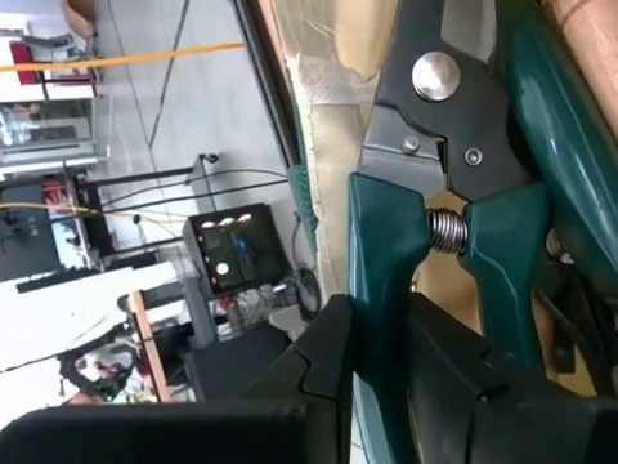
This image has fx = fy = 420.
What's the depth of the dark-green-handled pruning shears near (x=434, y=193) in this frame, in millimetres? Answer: 99 mm
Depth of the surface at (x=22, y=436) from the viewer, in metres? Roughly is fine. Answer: 0.04 m
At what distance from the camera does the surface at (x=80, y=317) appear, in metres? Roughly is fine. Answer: 3.91 m
